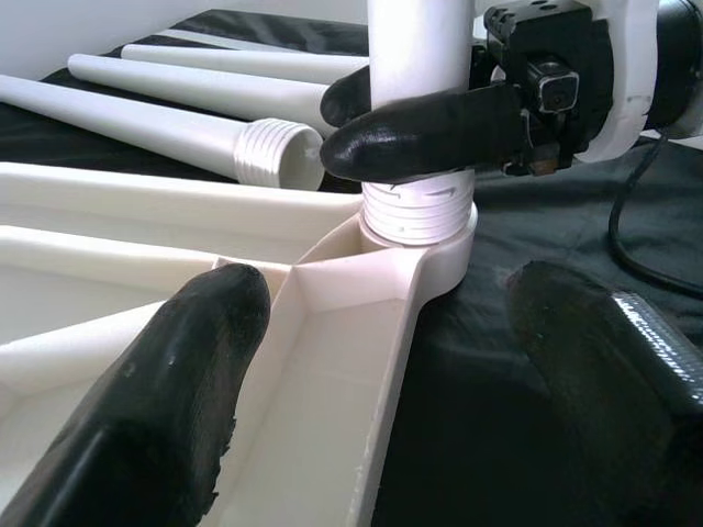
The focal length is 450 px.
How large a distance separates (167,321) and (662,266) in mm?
283

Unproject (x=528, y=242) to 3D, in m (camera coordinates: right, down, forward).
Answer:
(0.108, -0.012, 0.273)

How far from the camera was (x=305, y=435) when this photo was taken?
0.170 metres

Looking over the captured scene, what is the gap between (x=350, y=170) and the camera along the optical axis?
15.8 cm

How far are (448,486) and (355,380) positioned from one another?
0.057 meters

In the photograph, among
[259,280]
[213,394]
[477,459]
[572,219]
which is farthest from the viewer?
[572,219]

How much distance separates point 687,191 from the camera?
300 mm

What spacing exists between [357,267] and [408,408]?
0.226 feet

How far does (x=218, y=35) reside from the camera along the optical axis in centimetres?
55.1

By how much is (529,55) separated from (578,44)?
15mm

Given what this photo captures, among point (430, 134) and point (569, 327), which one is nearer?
point (569, 327)

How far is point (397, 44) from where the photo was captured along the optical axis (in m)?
0.153

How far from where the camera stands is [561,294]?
81 millimetres

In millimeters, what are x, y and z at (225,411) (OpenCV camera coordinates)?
(-22, 25, 75)

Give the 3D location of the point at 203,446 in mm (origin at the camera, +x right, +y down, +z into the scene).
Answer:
(-22, 27, 65)

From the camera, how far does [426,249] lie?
7.99 inches

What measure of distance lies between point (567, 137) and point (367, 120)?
72 millimetres

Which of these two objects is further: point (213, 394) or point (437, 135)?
point (437, 135)

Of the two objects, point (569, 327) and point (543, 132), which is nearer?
point (569, 327)

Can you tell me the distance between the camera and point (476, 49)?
0.565 feet

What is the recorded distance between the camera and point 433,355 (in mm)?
222

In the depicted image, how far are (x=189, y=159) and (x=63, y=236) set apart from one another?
0.113 m

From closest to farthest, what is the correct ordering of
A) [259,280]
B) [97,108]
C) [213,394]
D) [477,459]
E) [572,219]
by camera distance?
[213,394] → [259,280] → [477,459] → [572,219] → [97,108]
